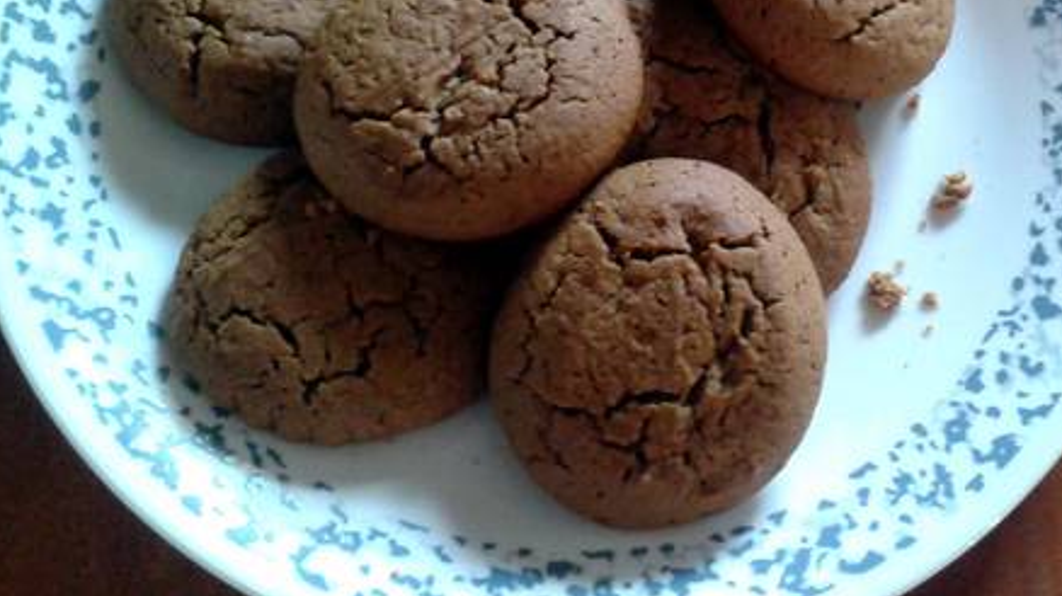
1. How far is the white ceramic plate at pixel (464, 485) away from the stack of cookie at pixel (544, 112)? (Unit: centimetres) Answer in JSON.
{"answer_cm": 6.8}
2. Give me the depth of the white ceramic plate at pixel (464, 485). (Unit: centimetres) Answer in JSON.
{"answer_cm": 42.3}
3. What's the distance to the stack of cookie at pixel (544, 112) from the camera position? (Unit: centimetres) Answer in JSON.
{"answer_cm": 41.2}
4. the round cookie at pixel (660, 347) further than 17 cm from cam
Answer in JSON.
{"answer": true}
